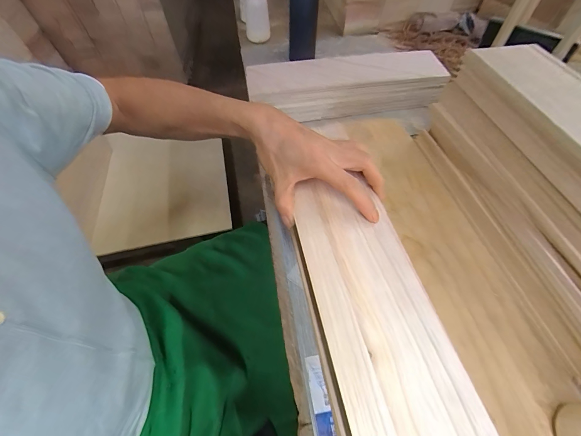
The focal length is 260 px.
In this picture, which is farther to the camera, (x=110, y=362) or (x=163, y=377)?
(x=163, y=377)

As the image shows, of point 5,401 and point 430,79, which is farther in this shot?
point 430,79

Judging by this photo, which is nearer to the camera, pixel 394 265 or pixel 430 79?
pixel 394 265

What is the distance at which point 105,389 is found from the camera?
0.215 metres

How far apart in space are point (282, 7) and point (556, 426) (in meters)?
0.985

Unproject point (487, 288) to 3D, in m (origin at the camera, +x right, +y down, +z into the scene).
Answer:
(0.253, 0.090, 0.339)

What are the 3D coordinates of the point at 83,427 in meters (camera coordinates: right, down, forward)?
(-0.147, 0.149, 0.187)

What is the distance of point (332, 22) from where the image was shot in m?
0.824

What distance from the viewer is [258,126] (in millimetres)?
274

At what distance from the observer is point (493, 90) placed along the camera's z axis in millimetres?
324

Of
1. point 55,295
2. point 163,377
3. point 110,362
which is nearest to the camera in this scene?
point 55,295

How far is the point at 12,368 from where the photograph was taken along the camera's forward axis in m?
0.157

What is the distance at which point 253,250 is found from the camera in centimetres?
53.6

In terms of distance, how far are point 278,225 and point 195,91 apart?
0.693ft

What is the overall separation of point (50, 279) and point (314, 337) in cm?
25.7

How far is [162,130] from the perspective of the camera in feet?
1.109

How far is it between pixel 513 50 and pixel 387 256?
1.096 ft

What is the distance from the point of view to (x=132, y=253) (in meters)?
0.653

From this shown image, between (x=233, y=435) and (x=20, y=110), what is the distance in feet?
1.395

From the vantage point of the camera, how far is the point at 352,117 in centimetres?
55.6

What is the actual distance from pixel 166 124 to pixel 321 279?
0.265 metres

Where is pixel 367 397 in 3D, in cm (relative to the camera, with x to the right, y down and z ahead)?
(5.6, 13.0, 19.2)

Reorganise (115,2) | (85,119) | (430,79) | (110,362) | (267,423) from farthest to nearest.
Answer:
1. (115,2)
2. (430,79)
3. (267,423)
4. (85,119)
5. (110,362)
